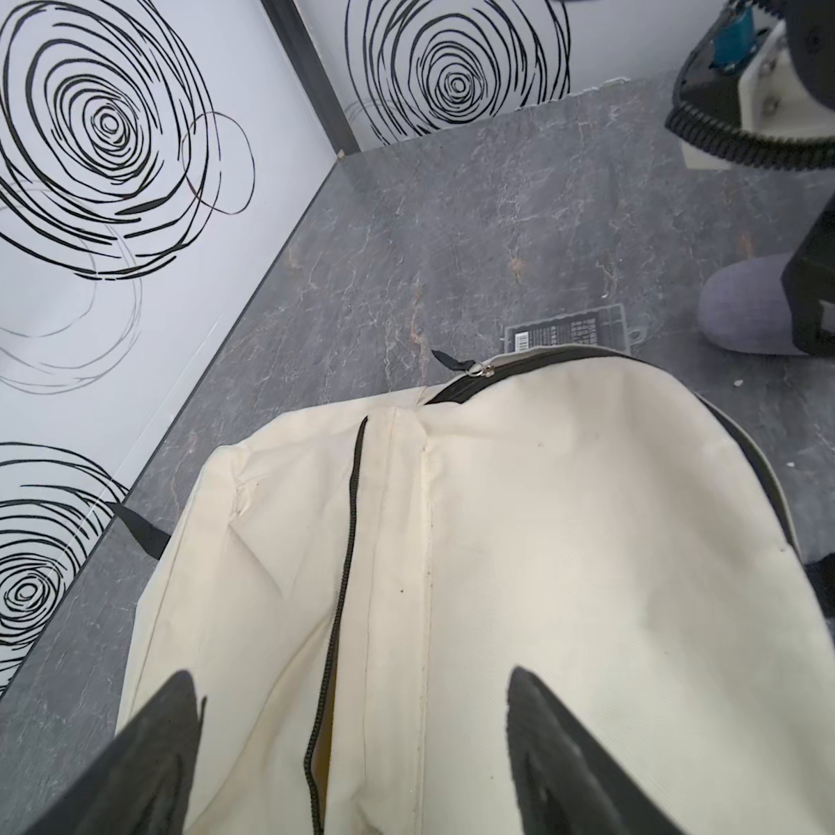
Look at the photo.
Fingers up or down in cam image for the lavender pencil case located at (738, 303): Up
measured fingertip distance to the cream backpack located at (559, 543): 18.9 cm
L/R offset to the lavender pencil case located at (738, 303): Right: 24.1 cm
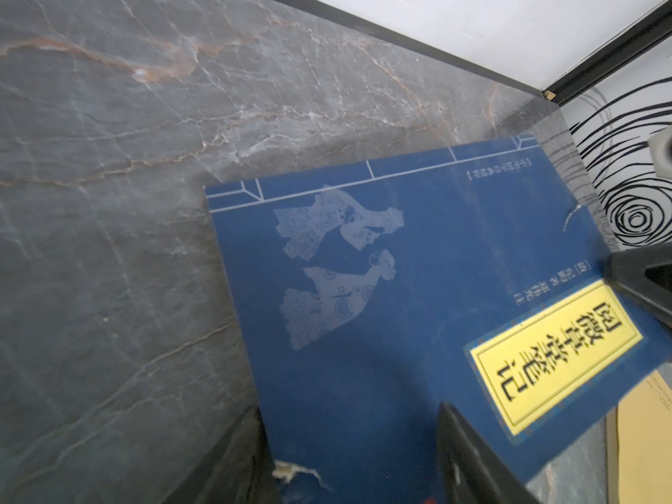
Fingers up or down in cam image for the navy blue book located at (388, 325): Up
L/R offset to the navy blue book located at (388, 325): Right: 1.4 cm
